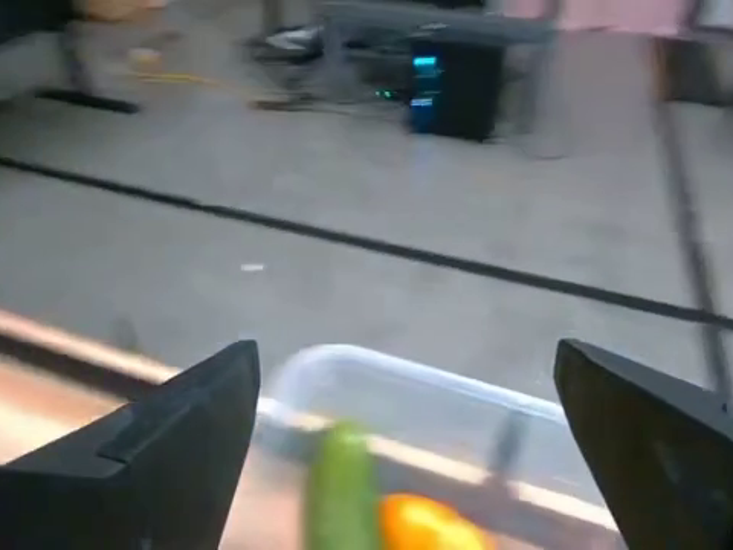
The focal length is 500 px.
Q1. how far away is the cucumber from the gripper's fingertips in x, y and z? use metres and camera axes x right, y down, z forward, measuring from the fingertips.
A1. (-0.026, 0.115, 0.153)

